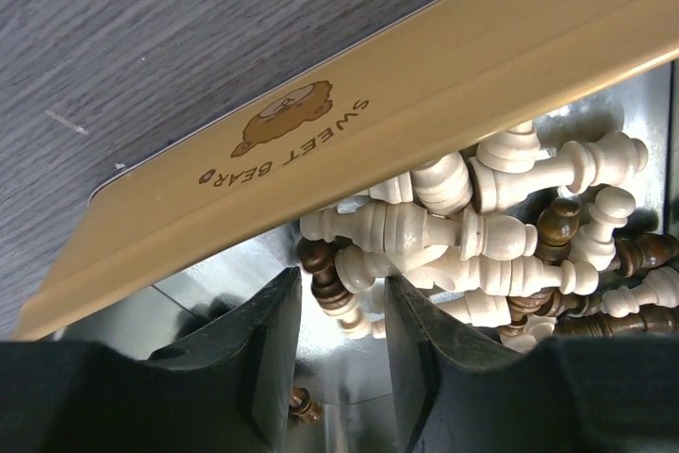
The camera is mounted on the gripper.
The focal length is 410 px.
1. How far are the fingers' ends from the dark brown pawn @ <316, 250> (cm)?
About 2.0 cm.
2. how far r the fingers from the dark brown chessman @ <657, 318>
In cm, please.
About 13.4 cm.
